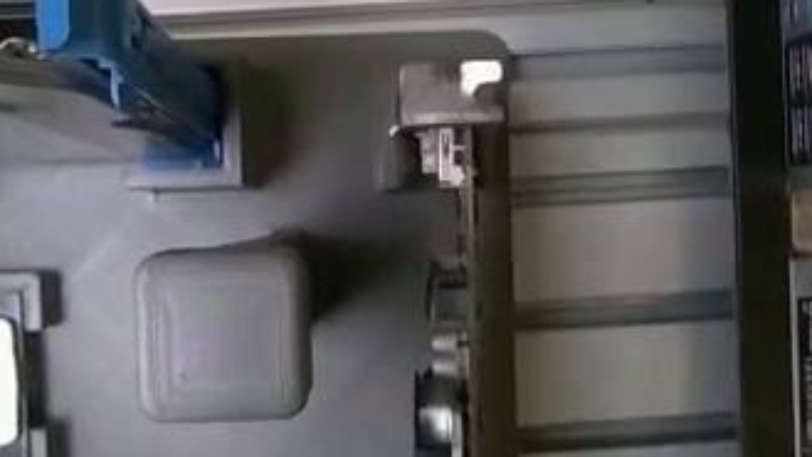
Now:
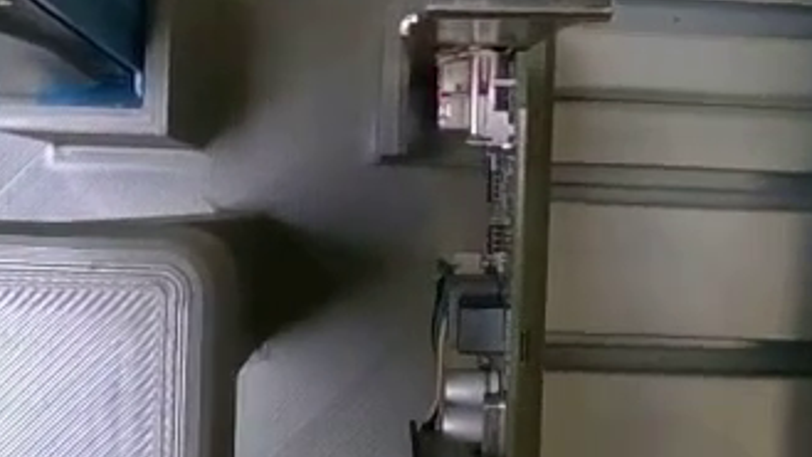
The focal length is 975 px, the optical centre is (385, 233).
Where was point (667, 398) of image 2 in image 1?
[600, 340]
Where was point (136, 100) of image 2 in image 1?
[217, 161]
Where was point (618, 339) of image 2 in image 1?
[560, 300]
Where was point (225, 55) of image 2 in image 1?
[264, 120]
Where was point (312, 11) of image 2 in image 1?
[322, 84]
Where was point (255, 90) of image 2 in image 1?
[287, 143]
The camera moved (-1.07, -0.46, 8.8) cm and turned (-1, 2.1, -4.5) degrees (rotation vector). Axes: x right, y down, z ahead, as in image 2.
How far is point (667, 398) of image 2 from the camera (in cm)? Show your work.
Same point in image 1: (600, 340)
Lens distortion: small
Corrected for the turn = (600, 340) rotated by (1, -2.1, 4.5) degrees = (554, 337)
Shift in x = 554 - 667 = -113 px
Pixels from centre = 554 - 385 = 169 px
Depth = (focal length * move right - pixels from centre * move ahead) / shift = (975 * (-1.07) - 169 * 8.8) / (-113) = (-1043.25 - 1487.2) / (-113) = -2530.45 / (-113) = 22.4 cm
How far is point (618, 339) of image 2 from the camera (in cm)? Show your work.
Same point in image 1: (560, 300)
Lens distortion: small
Corrected for the turn = (560, 300) rotated by (1, -2.1, 4.5) degrees = (518, 295)
Shift in x = 518 - 618 = -100 px
Pixels from centre = 518 - 385 = 133 px
Depth = (focal length * move right - pixels from centre * move ahead) / shift = (975 * (-1.07) - 133 * 8.8) / (-100) = (-1043.25 - 1170.4) / (-100) = -2213.65 / (-100) = 22.1 cm
